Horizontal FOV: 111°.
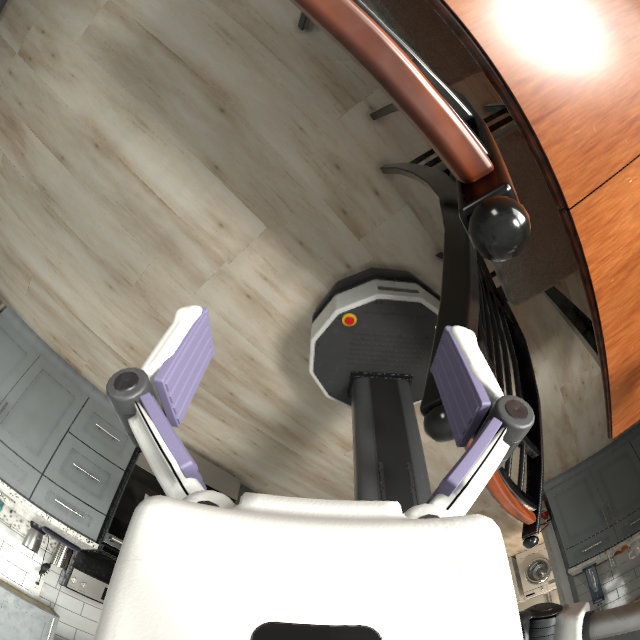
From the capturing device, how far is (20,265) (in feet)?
4.168

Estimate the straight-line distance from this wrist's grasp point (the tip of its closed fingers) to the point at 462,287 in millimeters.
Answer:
197

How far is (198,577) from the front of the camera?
3.8cm

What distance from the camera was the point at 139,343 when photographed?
4.961ft

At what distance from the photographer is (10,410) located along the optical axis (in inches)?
45.43

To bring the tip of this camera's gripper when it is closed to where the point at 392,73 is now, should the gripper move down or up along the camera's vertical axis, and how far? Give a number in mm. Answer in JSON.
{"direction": "up", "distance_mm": 121}

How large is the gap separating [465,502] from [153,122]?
1325mm

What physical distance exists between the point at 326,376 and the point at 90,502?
1460 millimetres

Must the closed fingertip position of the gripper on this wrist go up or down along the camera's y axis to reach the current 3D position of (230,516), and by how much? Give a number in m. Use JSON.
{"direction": "down", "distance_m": 0.026}

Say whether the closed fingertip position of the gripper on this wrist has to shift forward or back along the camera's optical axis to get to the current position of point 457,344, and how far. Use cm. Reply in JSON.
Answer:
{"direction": "back", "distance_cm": 1.8}

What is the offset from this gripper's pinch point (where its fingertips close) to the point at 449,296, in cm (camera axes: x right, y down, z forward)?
(11.6, -2.9, 14.9)

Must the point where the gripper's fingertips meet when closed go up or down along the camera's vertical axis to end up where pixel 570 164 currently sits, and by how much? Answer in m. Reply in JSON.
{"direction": "up", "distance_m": 0.217}

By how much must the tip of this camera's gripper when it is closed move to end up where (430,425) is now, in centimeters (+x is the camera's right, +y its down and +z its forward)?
(6.9, 6.0, 6.1)

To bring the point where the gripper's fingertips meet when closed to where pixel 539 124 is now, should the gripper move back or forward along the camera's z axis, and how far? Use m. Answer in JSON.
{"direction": "forward", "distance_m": 0.163}

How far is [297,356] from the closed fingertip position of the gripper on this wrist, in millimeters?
1380

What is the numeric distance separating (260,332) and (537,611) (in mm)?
1377

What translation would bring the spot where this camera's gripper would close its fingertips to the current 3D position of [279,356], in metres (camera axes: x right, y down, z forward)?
(-0.189, 0.160, 1.371)

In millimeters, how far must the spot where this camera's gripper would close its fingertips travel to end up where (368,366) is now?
1075

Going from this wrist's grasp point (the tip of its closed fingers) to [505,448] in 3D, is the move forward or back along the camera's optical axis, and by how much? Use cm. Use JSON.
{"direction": "back", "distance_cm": 5.0}

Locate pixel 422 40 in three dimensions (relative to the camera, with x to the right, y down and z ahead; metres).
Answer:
(0.196, -0.534, 0.450)
